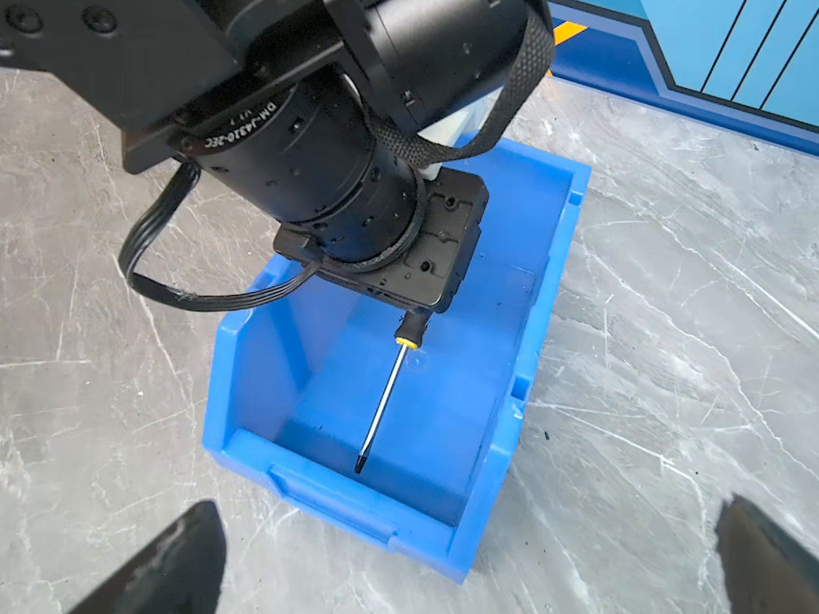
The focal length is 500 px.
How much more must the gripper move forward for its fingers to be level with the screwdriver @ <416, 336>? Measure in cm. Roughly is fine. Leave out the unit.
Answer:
16
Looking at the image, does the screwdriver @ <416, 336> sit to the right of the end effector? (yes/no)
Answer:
No
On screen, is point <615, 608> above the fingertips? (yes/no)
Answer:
No
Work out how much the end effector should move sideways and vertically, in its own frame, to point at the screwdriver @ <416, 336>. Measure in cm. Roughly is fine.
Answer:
3 left, 8 down
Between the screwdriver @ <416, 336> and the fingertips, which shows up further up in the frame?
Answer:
The screwdriver @ <416, 336>
